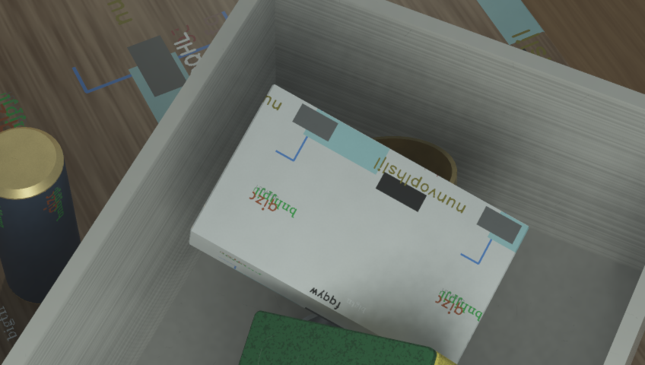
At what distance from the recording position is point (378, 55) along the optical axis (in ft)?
3.435

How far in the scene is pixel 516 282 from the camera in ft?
3.605

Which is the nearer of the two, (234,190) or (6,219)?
(234,190)

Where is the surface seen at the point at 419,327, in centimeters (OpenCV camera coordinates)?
(5.4, 8.0, 90.5)

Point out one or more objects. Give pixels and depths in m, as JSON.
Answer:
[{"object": "can", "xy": [34, 212], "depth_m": 0.993}]

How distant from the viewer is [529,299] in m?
1.091

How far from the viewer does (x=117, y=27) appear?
1.221 meters

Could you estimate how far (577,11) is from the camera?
227.9cm

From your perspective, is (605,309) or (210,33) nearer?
(605,309)

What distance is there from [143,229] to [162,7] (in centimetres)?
30.5

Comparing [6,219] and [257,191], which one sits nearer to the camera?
[257,191]

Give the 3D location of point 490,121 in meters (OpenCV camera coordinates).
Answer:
(0.107, -0.039, 1.049)

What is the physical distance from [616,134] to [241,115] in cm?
24.4

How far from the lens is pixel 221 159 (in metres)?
1.069

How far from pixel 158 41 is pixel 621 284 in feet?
1.256

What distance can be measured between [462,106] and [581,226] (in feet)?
0.401

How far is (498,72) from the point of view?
1007 mm

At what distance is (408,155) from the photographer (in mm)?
1052
